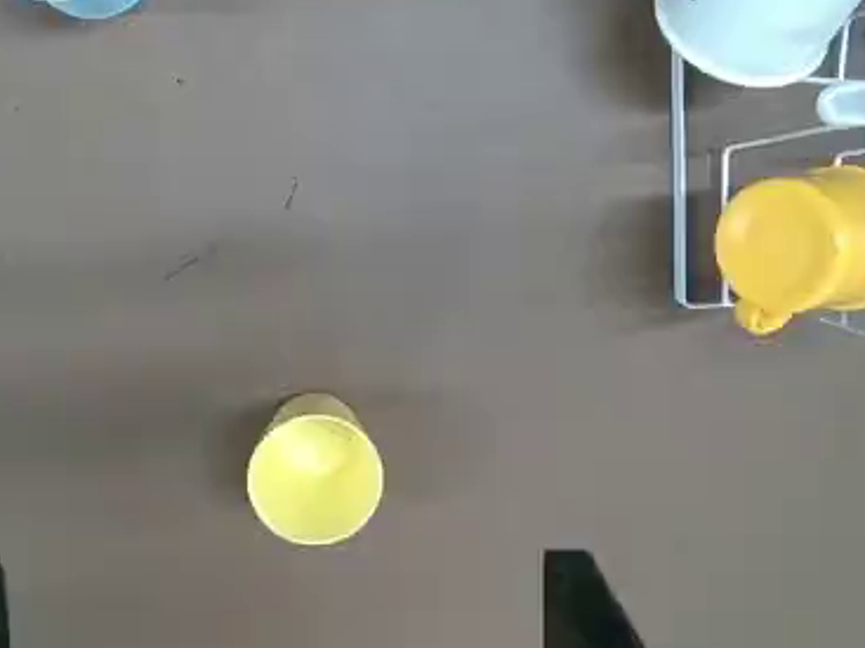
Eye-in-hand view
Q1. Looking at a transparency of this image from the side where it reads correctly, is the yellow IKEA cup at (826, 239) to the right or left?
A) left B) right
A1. B

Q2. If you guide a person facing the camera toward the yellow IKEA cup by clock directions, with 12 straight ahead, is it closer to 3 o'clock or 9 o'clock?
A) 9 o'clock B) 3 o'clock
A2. A

